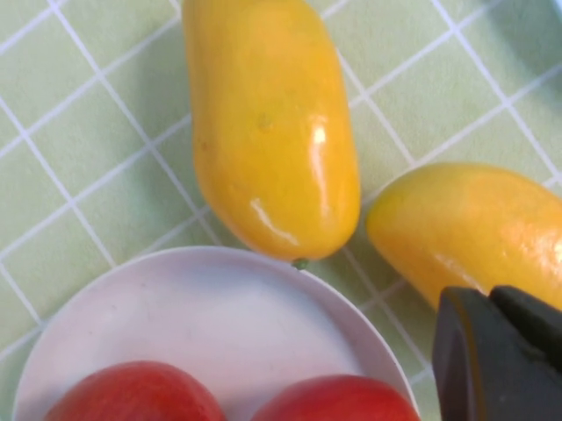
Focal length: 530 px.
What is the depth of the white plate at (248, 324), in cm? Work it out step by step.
Actual span ≈ 15.3 cm
Edges: (43, 334), (378, 334)
Apparent span = 378 - 43 = 335 px
Distance = focal length * actual span / apparent span = 530 * 15.3 / 335 = 24.2 cm
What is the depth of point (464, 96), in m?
0.241
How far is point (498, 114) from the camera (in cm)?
24.0
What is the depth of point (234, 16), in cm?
20.4
